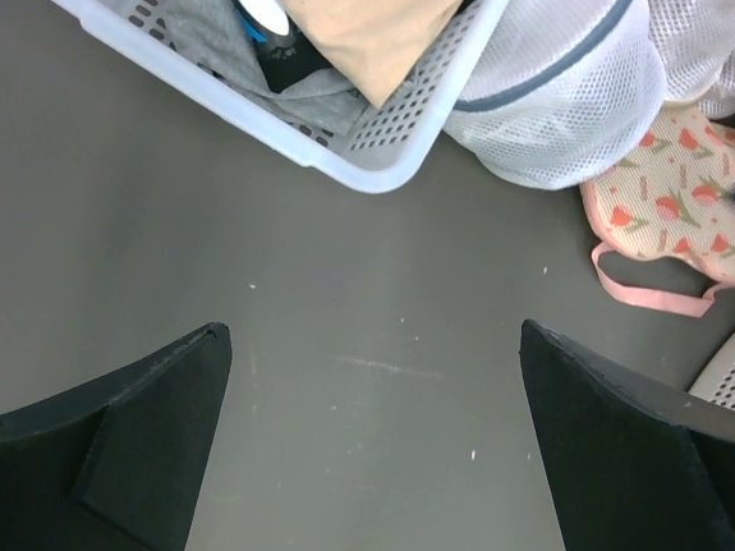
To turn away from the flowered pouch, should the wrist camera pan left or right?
left

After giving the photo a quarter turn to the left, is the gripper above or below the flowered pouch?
below

